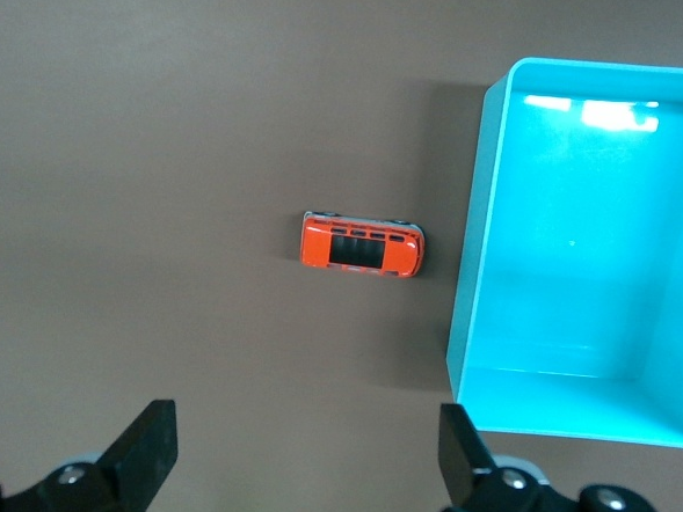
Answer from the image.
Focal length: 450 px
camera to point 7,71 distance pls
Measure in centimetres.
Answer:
44.2 centimetres
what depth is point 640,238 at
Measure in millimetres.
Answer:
459 millimetres
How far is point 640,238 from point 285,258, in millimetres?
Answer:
370 millimetres
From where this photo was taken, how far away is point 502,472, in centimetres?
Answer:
10.8 centimetres
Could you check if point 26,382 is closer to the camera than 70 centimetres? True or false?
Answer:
true
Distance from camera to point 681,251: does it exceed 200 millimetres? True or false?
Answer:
true
